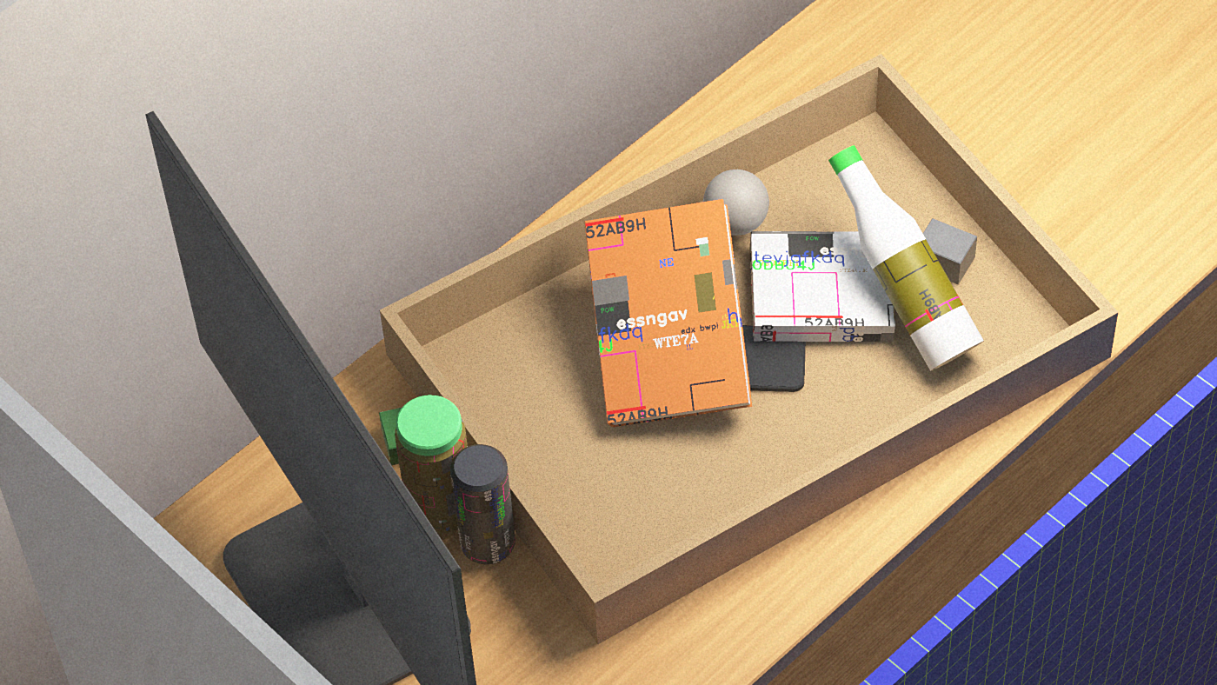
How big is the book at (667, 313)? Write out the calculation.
Real size ≈ 20.6 cm
Endpoints: (654, 211), (680, 416)
Size in the image = √((680 − 654)² + (416 − 211)²) = 207 px
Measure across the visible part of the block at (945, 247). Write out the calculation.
Real size ≈ 5.7 cm
Endpoints: (922, 233), (970, 263)
Size in the image = √((970 − 922)² + (263 − 233)²) = 57 px
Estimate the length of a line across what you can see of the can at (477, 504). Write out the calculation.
Real size ≈ 5.2 cm
Endpoints: (455, 507), (510, 501)
Size in the image = √((510 − 455)² + (507 − 501)²) = 55 px
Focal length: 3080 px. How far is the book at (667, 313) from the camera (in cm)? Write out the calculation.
Distance from the camera = focal length × real size ÷ size in the image = 3080 × 20.6 ÷ 207 = 306.5 cm
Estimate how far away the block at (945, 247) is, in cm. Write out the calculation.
Distance from the camera = focal length × real size ÷ size in the image = 3080 × 5.7 ÷ 57 = 308.0 cm
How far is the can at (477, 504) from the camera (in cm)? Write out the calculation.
Distance from the camera = focal length × real size ÷ size in the image = 3080 × 5.2 ÷ 55 = 291.2 cm
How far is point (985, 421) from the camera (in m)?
2.999
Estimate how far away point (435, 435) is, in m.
2.846
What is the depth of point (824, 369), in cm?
305.2
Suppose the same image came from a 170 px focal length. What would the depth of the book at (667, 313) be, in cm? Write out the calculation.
Distance from the camera = focal length × real size ÷ size in the image = 170 × 20.6 ÷ 207 = 16.9 cm
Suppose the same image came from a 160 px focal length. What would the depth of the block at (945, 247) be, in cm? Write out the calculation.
Distance from the camera = focal length × real size ÷ size in the image = 160 × 5.7 ÷ 57 = 16.0 cm
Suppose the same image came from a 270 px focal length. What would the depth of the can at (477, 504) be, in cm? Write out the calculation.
Distance from the camera = focal length × real size ÷ size in the image = 270 × 5.2 ÷ 55 = 25.5 cm
